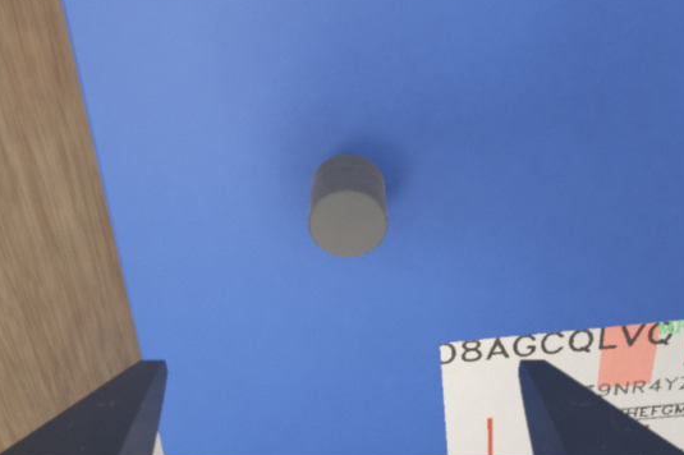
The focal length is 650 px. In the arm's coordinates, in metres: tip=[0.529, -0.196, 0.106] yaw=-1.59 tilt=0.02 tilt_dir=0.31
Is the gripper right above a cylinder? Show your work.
Cylinder: at (348, 206)
Spot straight below the gripper: (344, 152)
Error right in the image ~ 0.002 m
Error up in the image ~ -0.008 m
Image right, in the arm's axes = (cos(yaw), sin(yaw)) = (cos(-1.59), sin(-1.59)) = (-0.019, -1.000)
Image up, in the arm's axes = (-sin(yaw), cos(yaw)) = (1.000, -0.019)
Move = error right * image right + error up * image up = 0.002 * (-0.019, -1.000) + (-0.008) * (1.000, -0.019) = (-0.008, -0.002) m
Target = tip + move = (0.529, -0.196) + (-0.008, -0.002) = (0.521, -0.198) m
Distance to move = sqrt((-0.008)**2 + (-0.002)**2) = 0.008 m
Lined up (within 0.02 m)? 0.008 < 0.02, so yes
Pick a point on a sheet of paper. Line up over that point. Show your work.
Sheet of paper: at (634, 373)
Spot straight below the gripper: (344, 152)
Error right in the image ~ 0.156 m
Error up in the image ~ -0.130 m
Image right, in the arm's axes = (cos(yaw), sin(yaw)) = (cos(-1.59), sin(-1.59)) = (-0.019, -1.000)
Image up, in the arm's axes = (-sin(yaw), cos(yaw)) = (1.000, -0.019)
Move = error right * image right + error up * image up = 0.156 * (-0.019, -1.000) + (-0.130) * (1.000, -0.019) = (-0.133, -0.154) m
Target = tip + move = (0.529, -0.196) + (-0.133, -0.154) = (0.396, -0.350) m
Distance to move = sqrt((-0.133)**2 + (-0.154)**2) = 0.203 m
Lined up already (within 0.02 m)? 0.203 >= 0.02, so no
